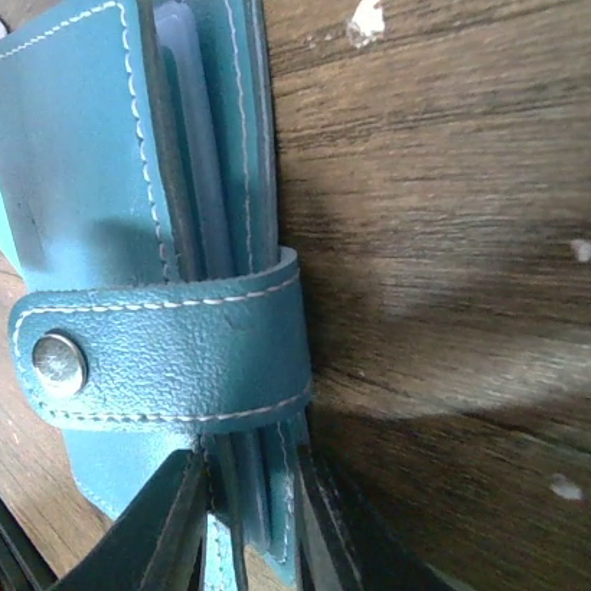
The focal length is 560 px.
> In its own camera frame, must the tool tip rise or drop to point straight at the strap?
Up.
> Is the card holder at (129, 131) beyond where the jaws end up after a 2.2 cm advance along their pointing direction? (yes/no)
No.
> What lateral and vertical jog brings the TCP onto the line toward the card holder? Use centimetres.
1.8 cm to the left and 5.7 cm up.
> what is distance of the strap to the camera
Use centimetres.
Approx. 7.5 cm.
